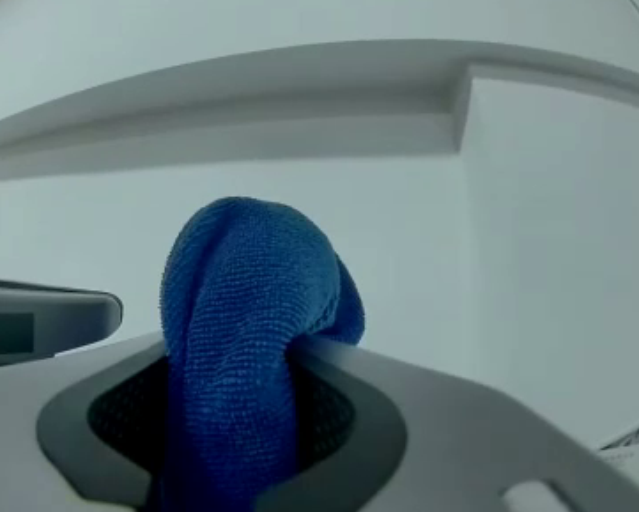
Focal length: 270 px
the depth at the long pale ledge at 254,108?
approx. 56.7 cm
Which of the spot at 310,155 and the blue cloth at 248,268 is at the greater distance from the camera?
the spot at 310,155
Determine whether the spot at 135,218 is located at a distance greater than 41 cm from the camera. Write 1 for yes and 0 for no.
1
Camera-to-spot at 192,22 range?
approx. 39.5 cm
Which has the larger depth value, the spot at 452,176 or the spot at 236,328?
the spot at 452,176
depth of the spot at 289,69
approx. 46.7 cm
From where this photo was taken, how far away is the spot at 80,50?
approx. 39.3 cm
